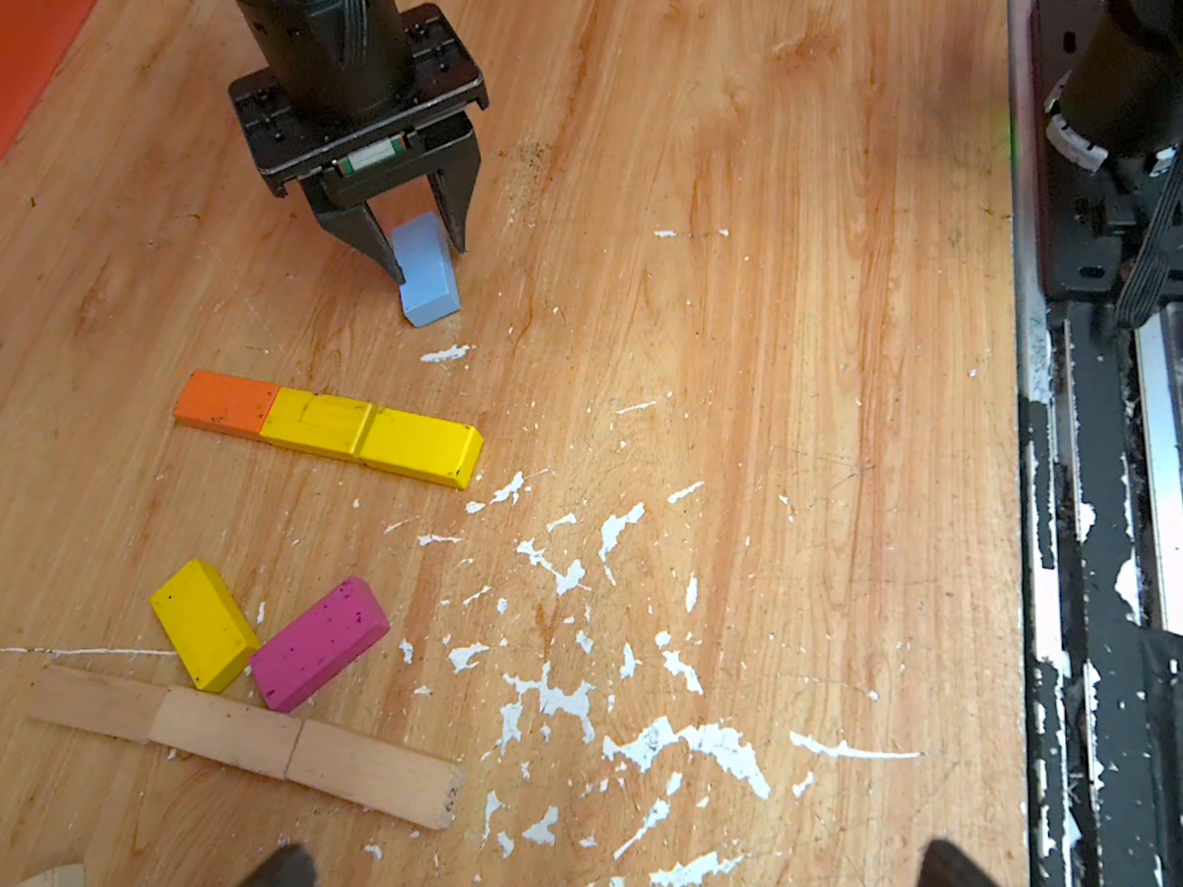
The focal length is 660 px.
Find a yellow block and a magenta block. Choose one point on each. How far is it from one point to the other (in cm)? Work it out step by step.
Yellow block: at (205, 625), depth ≈ 32.5 cm
Magenta block: at (319, 641), depth ≈ 31.1 cm
Gap across the image ≈ 6.3 cm
Depth gap = 32.5 − 31.1 = 1.4 cm
Total distance = √(gap across the image² + depth gap²) = √(6.3² + 1.4²) = 6.5 cm
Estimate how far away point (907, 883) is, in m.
0.25
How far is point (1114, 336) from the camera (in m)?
0.32
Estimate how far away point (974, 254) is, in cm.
34.1
